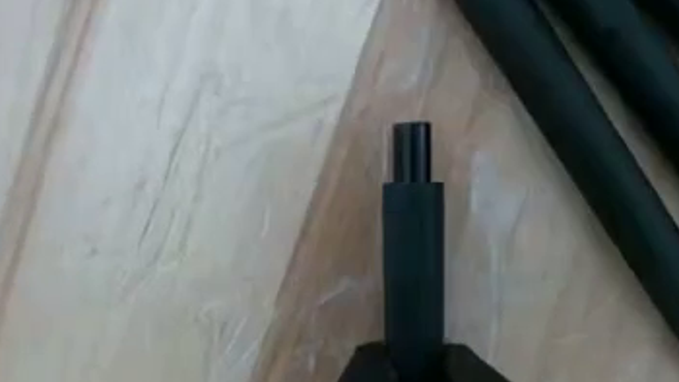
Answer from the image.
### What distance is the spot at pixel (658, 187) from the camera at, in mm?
78 mm

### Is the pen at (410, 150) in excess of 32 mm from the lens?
yes

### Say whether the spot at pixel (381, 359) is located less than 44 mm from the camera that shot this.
no

